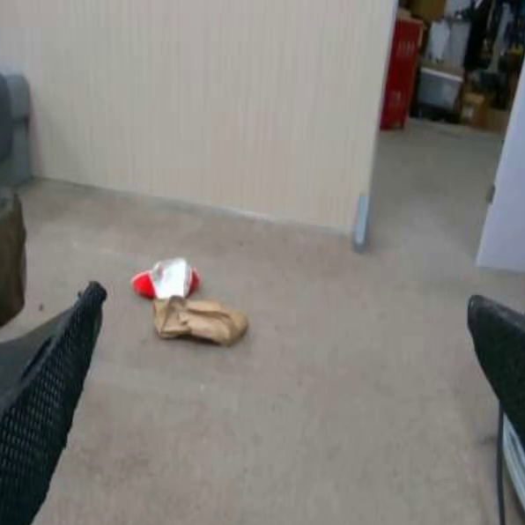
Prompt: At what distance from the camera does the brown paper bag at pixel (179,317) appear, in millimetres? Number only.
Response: 899

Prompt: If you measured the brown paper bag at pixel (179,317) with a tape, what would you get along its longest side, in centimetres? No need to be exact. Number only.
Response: 20

